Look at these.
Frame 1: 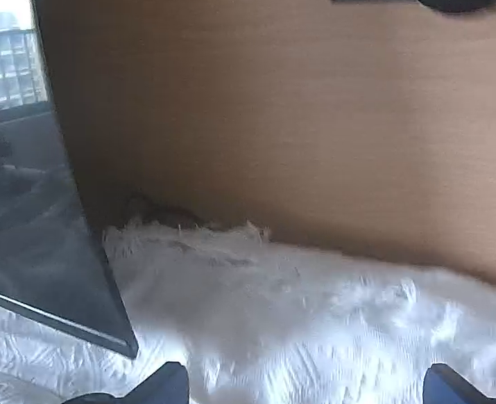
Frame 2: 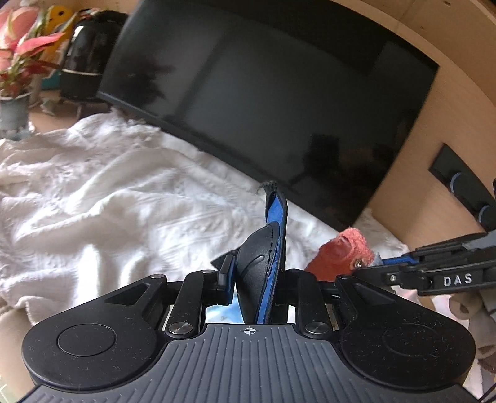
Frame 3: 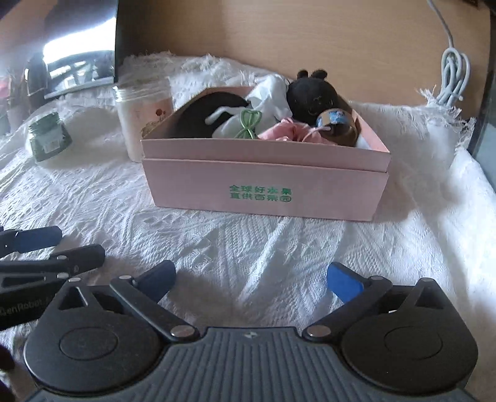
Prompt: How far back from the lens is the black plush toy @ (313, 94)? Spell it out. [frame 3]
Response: Twenty-three centimetres.

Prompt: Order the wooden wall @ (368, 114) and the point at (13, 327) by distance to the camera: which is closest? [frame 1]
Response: The wooden wall @ (368, 114).

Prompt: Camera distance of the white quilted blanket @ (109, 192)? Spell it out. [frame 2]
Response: Thirty-two centimetres.

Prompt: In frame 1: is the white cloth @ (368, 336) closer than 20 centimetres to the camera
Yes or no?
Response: No.

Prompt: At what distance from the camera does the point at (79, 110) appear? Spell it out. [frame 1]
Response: Forty-six centimetres.

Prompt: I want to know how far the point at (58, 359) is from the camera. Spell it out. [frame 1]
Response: Forty-six centimetres.

